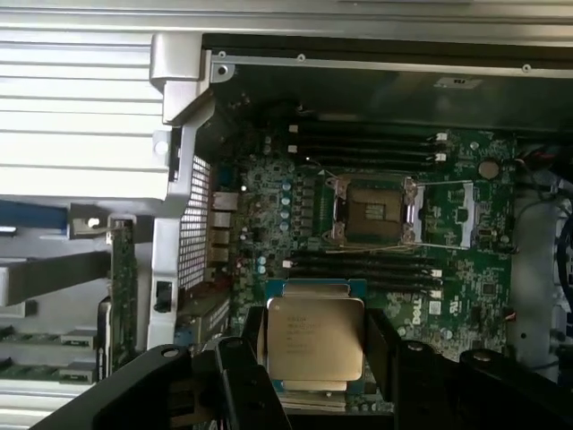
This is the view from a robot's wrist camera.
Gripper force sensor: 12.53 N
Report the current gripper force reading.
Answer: 12.53 N
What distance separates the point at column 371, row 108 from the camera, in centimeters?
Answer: It's about 32.8 centimeters away.
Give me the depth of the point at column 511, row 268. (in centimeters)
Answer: It's 37.1 centimeters away.
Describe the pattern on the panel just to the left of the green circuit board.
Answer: A grid of small holes
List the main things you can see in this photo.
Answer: Green circuit board, processor, empty socket, black slots, metal case, black gripper
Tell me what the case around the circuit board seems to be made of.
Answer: It seems to be made of metal.
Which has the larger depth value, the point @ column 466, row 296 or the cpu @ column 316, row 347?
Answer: The point @ column 466, row 296 sits farther back.
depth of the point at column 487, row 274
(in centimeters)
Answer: 36.1 centimeters, roughly.
